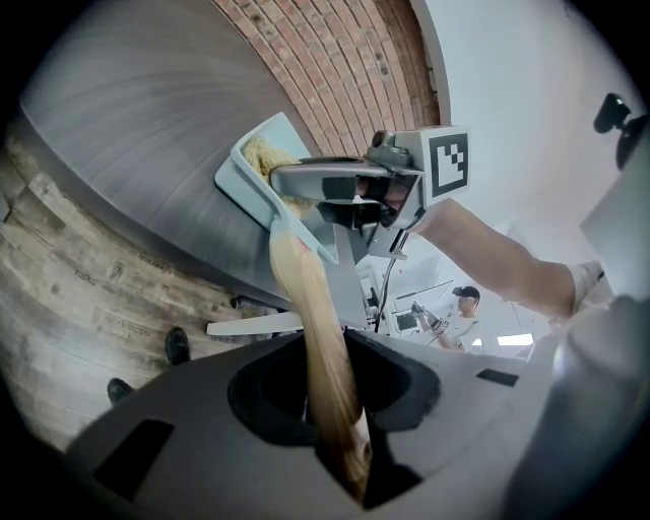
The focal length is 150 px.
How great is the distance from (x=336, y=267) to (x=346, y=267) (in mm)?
90

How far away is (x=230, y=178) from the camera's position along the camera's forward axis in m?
0.08

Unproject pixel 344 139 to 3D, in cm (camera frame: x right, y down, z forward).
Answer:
(8.7, -60.4, 65.8)

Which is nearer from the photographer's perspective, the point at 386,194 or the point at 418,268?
the point at 386,194

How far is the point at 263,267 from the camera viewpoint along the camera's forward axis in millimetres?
114

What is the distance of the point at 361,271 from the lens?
1.57 m

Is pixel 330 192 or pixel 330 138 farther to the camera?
pixel 330 138

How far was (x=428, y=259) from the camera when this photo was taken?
1.63m

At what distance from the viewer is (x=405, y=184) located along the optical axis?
0.12 m

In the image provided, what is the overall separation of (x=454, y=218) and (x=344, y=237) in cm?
36.1

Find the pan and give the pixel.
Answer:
(253, 168)

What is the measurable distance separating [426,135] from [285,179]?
0.12m

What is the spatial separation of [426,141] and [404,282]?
2211mm

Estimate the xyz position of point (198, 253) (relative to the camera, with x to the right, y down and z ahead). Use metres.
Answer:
(-0.070, -0.003, 0.069)

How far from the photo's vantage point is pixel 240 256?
0.315 ft

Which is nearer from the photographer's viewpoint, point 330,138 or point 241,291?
point 241,291

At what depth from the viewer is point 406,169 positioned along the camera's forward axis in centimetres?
10.5

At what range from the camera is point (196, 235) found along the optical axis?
0.07 metres
